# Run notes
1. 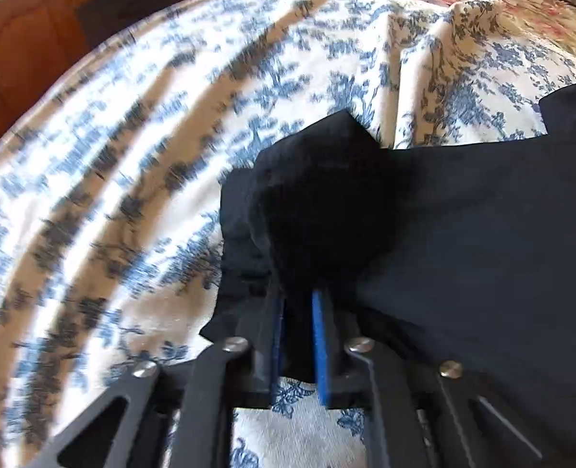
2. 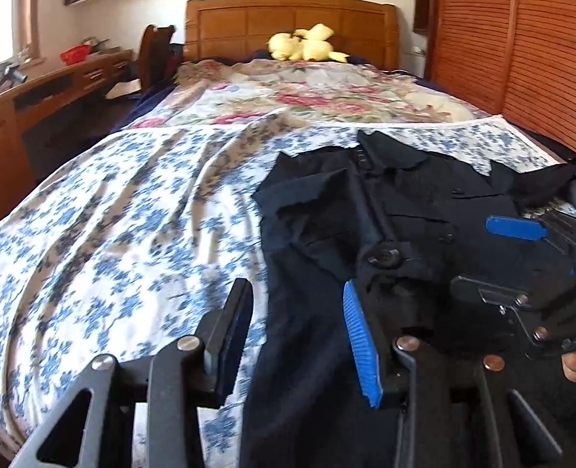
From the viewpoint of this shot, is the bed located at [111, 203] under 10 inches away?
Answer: no
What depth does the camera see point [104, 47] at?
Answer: 59.6 inches
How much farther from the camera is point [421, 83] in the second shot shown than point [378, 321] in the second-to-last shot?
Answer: 50.1 inches
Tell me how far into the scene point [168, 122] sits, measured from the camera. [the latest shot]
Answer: 32.8 inches
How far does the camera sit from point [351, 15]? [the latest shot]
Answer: 61.0 inches
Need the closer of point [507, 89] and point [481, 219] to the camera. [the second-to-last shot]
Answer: point [481, 219]
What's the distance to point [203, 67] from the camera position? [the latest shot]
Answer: 55.8 inches
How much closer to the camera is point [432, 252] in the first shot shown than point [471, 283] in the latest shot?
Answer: 1.7 inches
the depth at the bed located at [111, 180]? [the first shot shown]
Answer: 5.7 inches
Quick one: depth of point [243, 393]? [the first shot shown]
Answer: 2.5 inches
